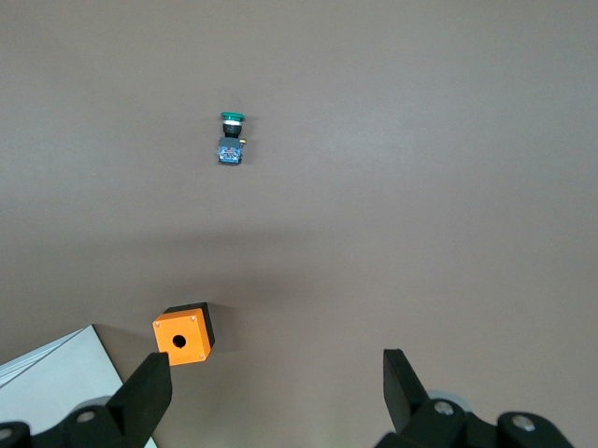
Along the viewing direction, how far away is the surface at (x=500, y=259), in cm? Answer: Somewhere near 61.5 cm.
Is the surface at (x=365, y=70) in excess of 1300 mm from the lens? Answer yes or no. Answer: No
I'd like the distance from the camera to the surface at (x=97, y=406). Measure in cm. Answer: Around 10.8 cm.
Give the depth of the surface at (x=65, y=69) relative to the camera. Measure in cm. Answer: Maybe 58.2 cm.
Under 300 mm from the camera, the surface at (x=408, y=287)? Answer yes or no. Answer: No
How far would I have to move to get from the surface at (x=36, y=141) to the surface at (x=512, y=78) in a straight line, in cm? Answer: I get 78.6 cm.
